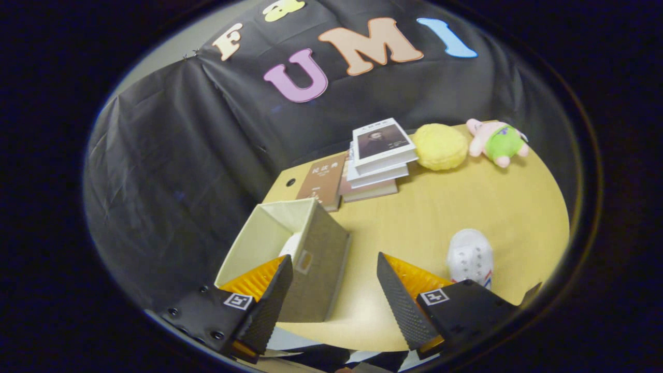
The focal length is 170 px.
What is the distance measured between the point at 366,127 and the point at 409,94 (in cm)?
29.2

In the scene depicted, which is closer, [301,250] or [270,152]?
[301,250]

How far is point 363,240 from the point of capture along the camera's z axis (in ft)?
1.267

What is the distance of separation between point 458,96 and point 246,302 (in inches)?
35.46

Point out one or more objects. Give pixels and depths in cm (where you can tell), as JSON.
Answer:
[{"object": "white shoe", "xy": [291, 244]}, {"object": "brown book", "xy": [321, 182], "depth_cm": 58.3}, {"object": "grey fabric storage box", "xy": [316, 259], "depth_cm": 27.6}, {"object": "yellow plush ball", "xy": [440, 146], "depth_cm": 36.5}]

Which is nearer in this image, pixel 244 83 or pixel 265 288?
pixel 265 288

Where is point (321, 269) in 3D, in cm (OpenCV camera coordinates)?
(-2.5, 16.1, 28.6)

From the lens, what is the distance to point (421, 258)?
286mm

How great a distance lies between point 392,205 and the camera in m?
0.421

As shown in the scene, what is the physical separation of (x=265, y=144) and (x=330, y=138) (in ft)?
1.484

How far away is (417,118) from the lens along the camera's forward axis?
0.648 metres

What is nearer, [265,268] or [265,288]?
[265,288]

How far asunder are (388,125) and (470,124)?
32.1 centimetres

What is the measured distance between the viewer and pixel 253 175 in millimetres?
1026

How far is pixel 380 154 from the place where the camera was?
0.417 meters

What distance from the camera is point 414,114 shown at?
0.638m

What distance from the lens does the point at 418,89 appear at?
531 mm

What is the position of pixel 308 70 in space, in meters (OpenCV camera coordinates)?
(-0.128, -0.664, 0.586)
